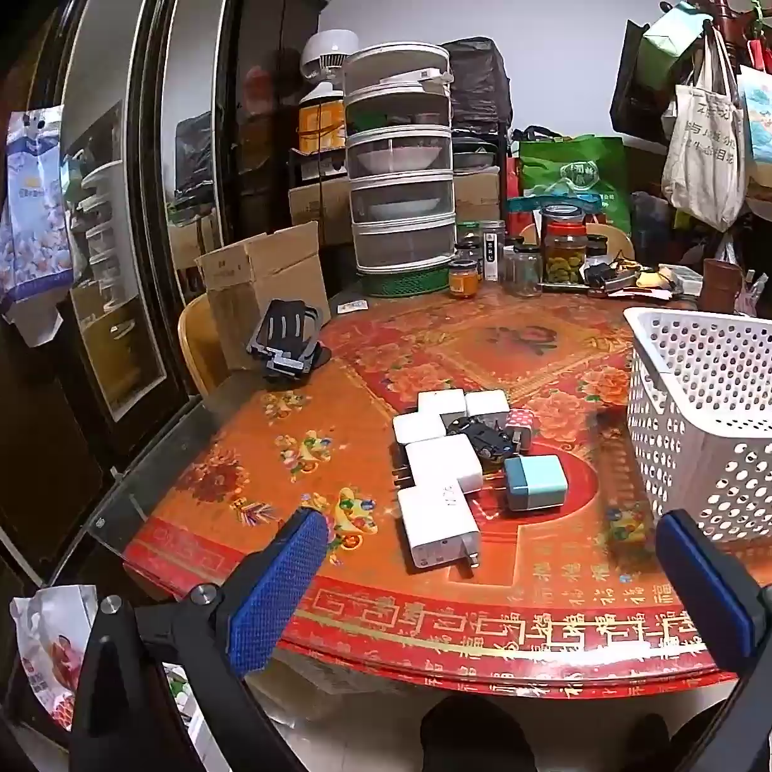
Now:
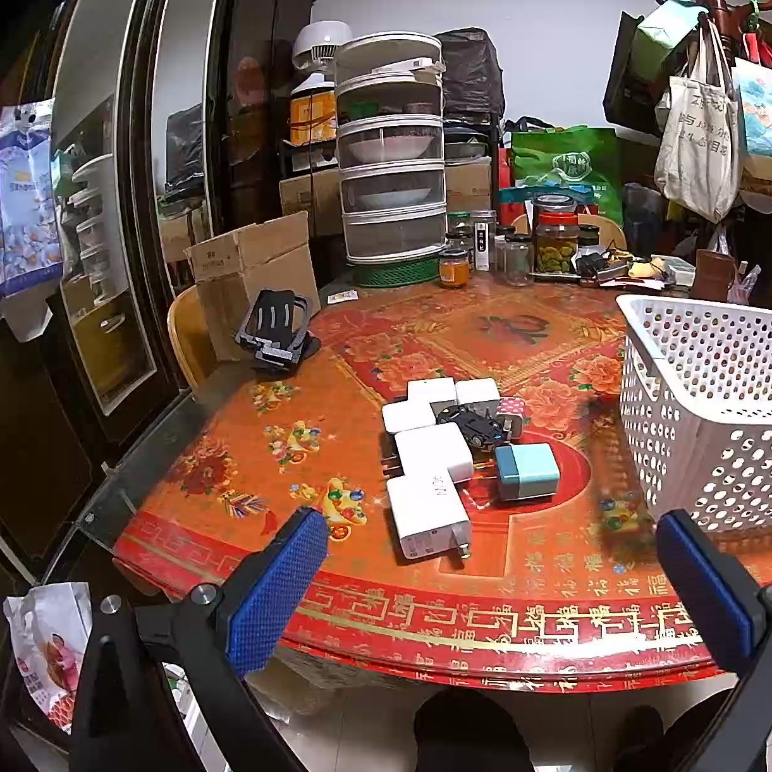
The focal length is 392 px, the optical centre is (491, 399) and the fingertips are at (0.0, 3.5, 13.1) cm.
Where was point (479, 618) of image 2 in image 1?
[488, 626]
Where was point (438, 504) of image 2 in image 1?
[448, 514]
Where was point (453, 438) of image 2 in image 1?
[462, 449]
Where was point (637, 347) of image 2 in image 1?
[643, 360]
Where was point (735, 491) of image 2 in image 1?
[739, 502]
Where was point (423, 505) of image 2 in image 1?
[433, 514]
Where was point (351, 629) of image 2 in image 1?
[362, 636]
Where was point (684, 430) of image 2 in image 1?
[689, 443]
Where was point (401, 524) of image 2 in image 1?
[411, 534]
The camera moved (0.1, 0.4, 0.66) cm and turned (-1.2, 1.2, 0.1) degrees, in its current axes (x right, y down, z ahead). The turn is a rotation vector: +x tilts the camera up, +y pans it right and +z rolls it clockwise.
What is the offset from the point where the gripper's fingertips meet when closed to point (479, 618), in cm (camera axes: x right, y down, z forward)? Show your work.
Match in image 1: (488, 626)
Lens distortion: too large to triangulate
Depth by eye ≈ 25.3 cm
Right of the camera ≈ -0.9 cm
Down from the camera ≈ 16.0 cm
From the fingertips = (right, down, depth) - fingertips = (-0.9, 16.0, 25.3) - (0.0, 3.5, 13.1) = (-0.9, 12.5, 12.2) cm
Is that point where the fingertips would close? no
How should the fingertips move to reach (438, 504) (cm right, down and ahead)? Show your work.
Match in image 1: (448, 514)
Lens distortion: small
Without the rotation = (448, 514) rotated by (1.2, -1.2, -0.1) degrees = (440, 505)
Parallax in x = 440 - 438 = 2 px, too small to triangulate
Depth by eye ≈ 29.6 cm
Right of the camera ≈ -4.1 cm
Down from the camera ≈ 8.3 cm
From the fingertips = (right, down, depth) - fingertips = (-4.1, 8.3, 29.6) - (0.0, 3.5, 13.1) = (-4.1, 4.8, 16.5) cm
Is that point where the fingertips would close? no
